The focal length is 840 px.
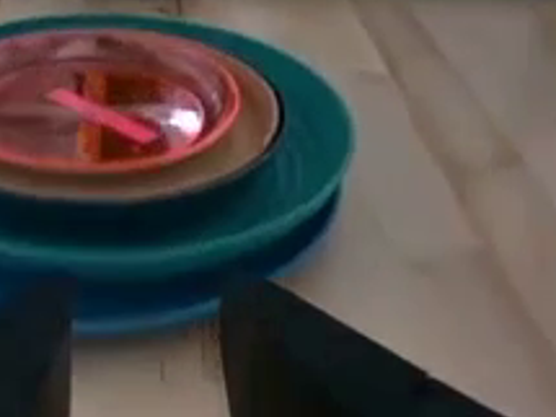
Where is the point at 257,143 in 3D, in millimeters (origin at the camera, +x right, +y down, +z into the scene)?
(-11, -31, 414)

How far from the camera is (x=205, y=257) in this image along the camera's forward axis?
1.123 feet

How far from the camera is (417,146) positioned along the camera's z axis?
0.525 m

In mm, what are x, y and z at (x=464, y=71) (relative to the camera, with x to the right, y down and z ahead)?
(126, -97, 626)

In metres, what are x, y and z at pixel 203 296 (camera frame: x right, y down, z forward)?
(-0.032, 0.036, 0.349)

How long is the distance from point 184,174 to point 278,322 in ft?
0.968

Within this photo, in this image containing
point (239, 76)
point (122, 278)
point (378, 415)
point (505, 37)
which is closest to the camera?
point (378, 415)

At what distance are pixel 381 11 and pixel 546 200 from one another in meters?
0.280

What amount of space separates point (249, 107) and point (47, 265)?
6.30 inches

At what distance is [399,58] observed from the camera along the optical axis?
0.634m

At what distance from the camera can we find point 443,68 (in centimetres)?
62.7

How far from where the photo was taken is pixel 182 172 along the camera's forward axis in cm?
38.3

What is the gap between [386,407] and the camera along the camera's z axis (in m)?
0.074

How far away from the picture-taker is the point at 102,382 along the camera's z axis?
33.1cm

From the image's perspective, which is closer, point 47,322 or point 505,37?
point 47,322

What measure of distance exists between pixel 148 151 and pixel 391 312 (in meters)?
0.135

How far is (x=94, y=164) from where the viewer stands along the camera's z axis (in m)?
0.375

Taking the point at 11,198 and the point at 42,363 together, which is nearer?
the point at 42,363

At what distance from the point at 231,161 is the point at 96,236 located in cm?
8.0

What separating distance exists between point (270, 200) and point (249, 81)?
100 mm

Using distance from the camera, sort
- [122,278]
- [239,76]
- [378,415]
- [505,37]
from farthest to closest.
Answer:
1. [505,37]
2. [239,76]
3. [122,278]
4. [378,415]

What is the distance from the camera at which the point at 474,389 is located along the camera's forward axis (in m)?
0.361
